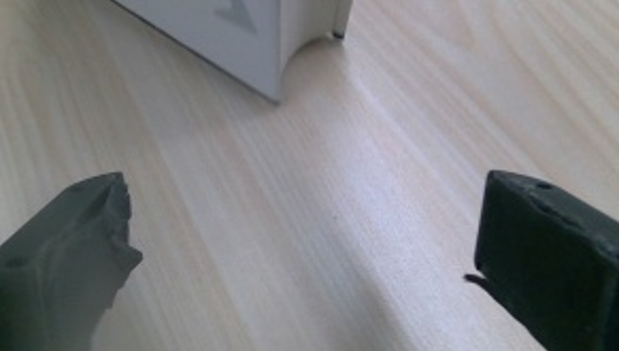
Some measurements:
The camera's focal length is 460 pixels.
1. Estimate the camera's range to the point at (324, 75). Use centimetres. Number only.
19.4
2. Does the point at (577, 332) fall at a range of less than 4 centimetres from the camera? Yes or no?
no
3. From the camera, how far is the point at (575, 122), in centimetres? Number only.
18.9
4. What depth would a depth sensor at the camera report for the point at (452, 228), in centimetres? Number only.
17.3
